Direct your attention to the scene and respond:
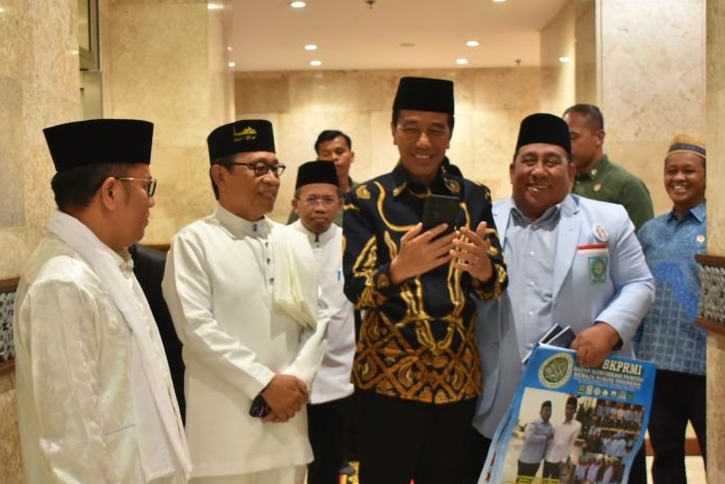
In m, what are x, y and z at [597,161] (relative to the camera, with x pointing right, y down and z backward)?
(1.26, -0.43, -4.74)

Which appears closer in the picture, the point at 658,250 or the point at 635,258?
the point at 635,258

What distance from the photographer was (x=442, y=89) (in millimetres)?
2727

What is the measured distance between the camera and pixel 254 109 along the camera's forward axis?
1359 centimetres

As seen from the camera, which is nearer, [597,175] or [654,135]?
[597,175]

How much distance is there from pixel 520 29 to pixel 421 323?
28.8ft

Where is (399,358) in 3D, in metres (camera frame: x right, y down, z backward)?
(0.11, 0.35, -2.60)

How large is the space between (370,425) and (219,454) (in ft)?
1.68

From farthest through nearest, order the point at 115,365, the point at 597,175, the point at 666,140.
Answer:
the point at 666,140
the point at 597,175
the point at 115,365

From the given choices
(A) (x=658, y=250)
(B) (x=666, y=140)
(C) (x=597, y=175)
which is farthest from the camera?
(B) (x=666, y=140)

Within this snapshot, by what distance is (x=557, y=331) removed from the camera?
108 inches

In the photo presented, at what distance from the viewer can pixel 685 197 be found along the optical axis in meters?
3.86

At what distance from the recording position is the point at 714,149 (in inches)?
112

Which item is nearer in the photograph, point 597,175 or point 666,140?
point 597,175

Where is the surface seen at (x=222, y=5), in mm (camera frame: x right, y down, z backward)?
(-1114, -1883, -6998)

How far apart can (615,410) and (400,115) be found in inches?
44.4

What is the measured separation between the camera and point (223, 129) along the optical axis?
2976 millimetres

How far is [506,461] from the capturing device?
2613 millimetres

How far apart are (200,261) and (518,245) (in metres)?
1.06

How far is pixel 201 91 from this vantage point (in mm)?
6212

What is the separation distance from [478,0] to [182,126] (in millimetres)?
4322

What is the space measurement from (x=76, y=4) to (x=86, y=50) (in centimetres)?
306

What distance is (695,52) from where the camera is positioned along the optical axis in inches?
261
